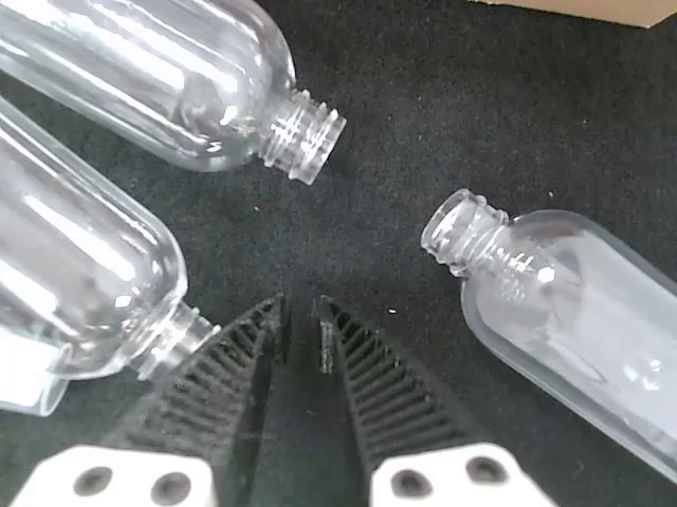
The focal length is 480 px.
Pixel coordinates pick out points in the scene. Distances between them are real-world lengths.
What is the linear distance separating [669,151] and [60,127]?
0.577 feet

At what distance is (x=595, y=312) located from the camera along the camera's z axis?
12.7 centimetres

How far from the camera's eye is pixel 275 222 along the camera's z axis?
13.1 cm

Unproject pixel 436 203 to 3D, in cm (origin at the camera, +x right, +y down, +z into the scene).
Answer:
(2.9, -1.2, 13.6)

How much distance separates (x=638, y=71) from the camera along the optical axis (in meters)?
0.15

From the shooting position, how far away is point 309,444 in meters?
0.13

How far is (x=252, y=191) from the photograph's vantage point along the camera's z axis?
0.429ft

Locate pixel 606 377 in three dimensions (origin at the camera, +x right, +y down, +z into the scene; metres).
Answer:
(0.074, 0.035, 0.130)

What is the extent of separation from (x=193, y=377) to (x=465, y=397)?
82 millimetres

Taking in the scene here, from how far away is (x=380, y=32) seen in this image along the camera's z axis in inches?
5.34

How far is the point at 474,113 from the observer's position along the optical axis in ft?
0.46

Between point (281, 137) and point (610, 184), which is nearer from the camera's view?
point (281, 137)

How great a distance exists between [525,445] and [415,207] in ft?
0.25

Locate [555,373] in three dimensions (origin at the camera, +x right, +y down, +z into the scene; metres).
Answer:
(0.062, 0.035, 0.134)

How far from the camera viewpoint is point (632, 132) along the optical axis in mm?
147

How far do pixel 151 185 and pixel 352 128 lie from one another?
0.185 ft

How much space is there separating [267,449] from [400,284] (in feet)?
0.19

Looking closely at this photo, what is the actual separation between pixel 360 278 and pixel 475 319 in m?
0.03

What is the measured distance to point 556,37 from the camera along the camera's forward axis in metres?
0.14
